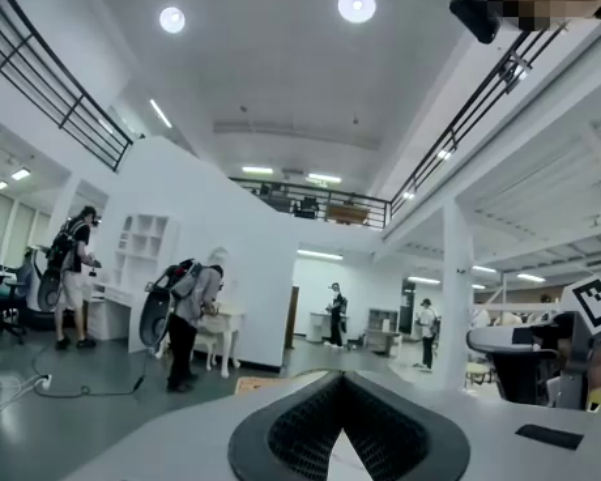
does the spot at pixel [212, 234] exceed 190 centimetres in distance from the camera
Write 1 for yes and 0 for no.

1

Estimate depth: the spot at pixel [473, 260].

about 161 centimetres

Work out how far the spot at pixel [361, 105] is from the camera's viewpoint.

about 487 centimetres

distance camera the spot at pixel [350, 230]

about 448 centimetres

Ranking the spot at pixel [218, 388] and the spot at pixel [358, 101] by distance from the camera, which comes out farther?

the spot at pixel [358, 101]

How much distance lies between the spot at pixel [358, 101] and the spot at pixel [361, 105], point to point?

about 14 centimetres

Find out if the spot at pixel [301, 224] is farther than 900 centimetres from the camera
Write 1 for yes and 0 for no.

0

